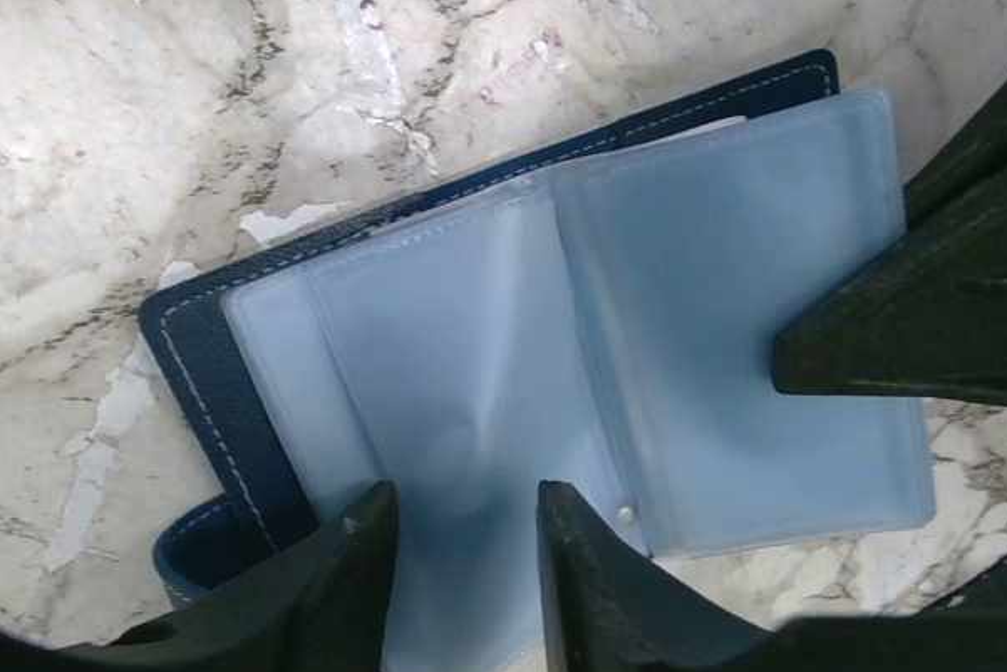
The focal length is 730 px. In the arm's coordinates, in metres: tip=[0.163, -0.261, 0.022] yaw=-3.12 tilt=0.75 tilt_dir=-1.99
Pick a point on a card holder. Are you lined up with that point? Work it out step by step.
Card holder: at (521, 346)
Spot straight below the gripper: (463, 494)
Gap right in the image ≈ 0.013 m
Gap up in the image ≈ 0.031 m
Image right, in the arm's axes = (cos(yaw), sin(yaw)) = (cos(-3.12), sin(-3.12)) = (-1.000, -0.022)
Image up, in the arm's axes = (-sin(yaw), cos(yaw)) = (0.022, -1.000)
Move = gap right · image right + gap up · image up = 0.013 · (-1.000, -0.022) + 0.031 · (0.022, -1.000) = (-0.012, -0.031) m
New position = tip + move = (0.163, -0.261) + (-0.012, -0.031) = (0.151, -0.292) m
Length of the move = √((-0.012)² + (-0.031)²) = 0.033 m
Lined up (within 0.02 m)? 0.033 ≥ 0.02, so no
